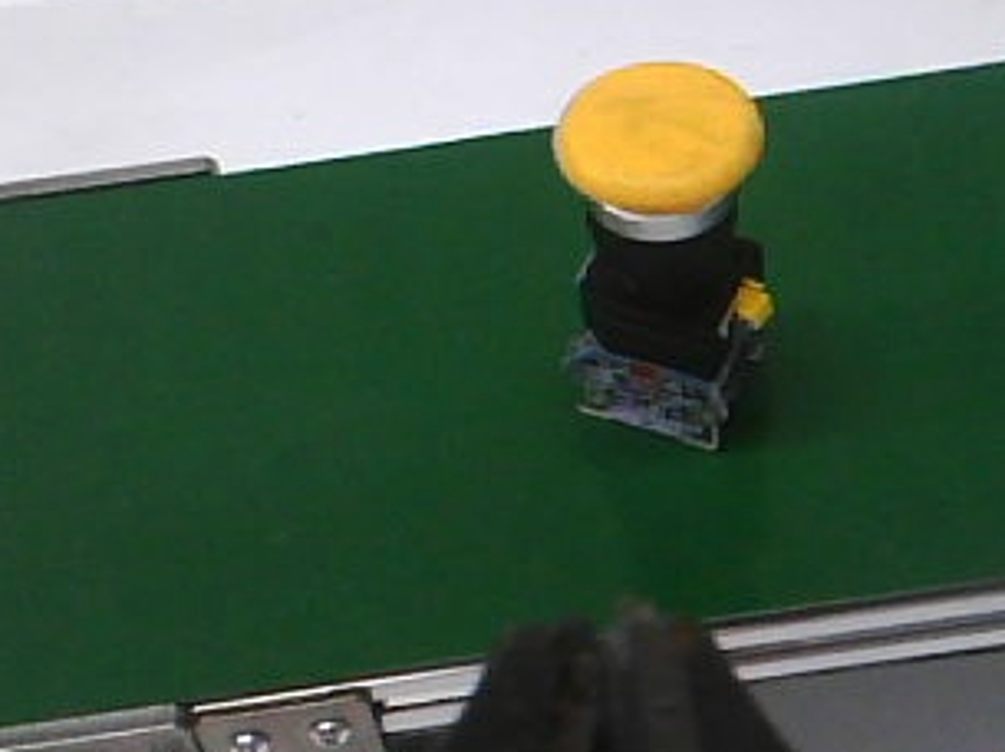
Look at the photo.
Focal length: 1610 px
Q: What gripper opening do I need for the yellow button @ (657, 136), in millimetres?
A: 38 mm or so.
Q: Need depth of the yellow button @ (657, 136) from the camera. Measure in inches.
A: I'd say 11.4 in.
